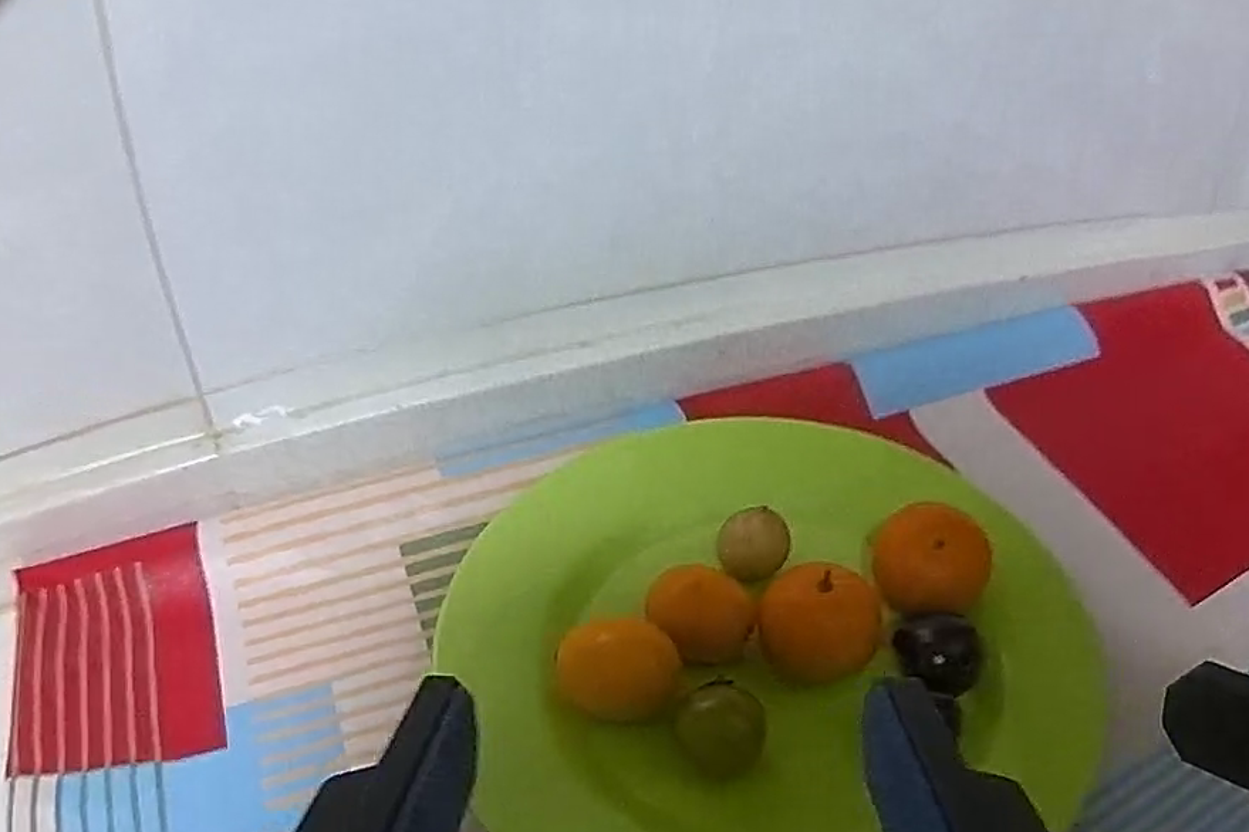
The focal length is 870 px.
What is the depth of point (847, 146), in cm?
34.9
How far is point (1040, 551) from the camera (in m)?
0.303
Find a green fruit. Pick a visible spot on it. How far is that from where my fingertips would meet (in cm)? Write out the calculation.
Where the fingertips would meet: pixel (669, 701), depth ≈ 13.1 cm
Green fruit: pixel (716, 724), depth ≈ 24.2 cm
Forward = object depth − fingertip depth = 24.2 − 13.1 = 11.1 cm
Right of the fingertips ≈ 1.3 cm
Down from the fingertips ≈ 3.7 cm
Distance = √(forward² + right² + down²) = √(11.1² + 1.3² + 3.7²) = 11.8 cm
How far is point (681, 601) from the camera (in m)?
0.272
